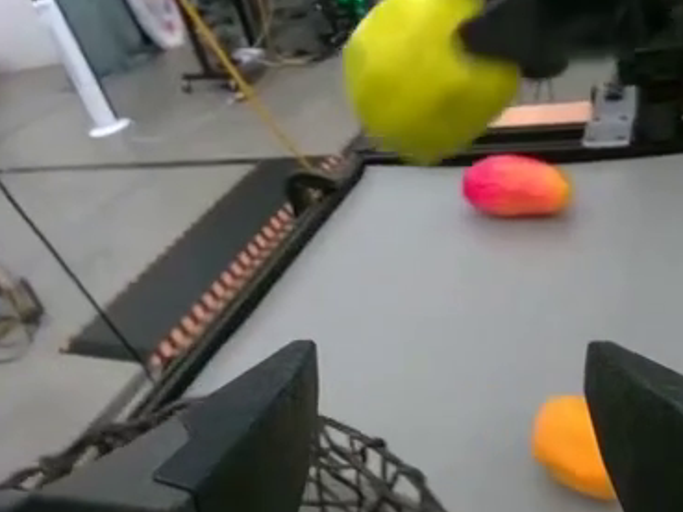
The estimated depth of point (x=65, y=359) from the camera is 7 feet.
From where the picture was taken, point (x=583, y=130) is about 2 feet away.
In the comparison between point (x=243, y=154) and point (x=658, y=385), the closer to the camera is point (x=658, y=385).
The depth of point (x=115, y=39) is 18 feet.
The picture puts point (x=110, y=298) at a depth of 8 feet.
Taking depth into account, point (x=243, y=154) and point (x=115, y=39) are 10 feet apart.
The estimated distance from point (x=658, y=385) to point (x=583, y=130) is 2 feet.
